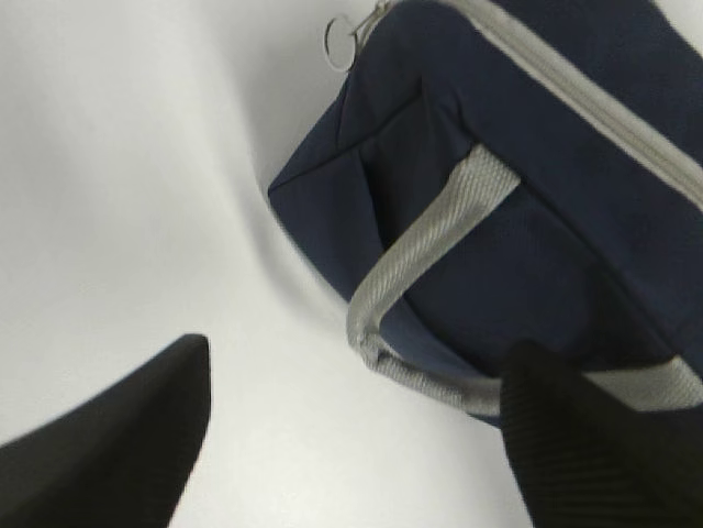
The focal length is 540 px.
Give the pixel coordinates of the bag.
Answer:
[527,165]

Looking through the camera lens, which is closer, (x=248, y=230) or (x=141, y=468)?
(x=141, y=468)

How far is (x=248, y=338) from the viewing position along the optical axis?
0.358m

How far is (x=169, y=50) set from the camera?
0.370 m

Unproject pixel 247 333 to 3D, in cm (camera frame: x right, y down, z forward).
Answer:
(-6.9, 5.8, 35.9)

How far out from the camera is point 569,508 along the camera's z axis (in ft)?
0.296

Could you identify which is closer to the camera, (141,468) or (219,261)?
(141,468)

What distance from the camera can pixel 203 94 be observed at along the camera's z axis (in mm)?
371

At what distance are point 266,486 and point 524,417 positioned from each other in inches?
11.17

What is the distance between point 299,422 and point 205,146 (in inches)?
7.69

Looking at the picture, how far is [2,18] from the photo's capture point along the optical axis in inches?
13.42

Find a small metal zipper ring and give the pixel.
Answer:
[338, 37]

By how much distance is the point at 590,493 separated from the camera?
8.3 centimetres

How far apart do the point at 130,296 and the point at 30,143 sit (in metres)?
0.111

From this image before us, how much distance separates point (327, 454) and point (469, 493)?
0.110 m

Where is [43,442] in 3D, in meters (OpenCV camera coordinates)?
(-0.041, 0.026, 0.072)

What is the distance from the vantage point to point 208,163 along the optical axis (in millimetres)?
366

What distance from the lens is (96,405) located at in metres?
0.084
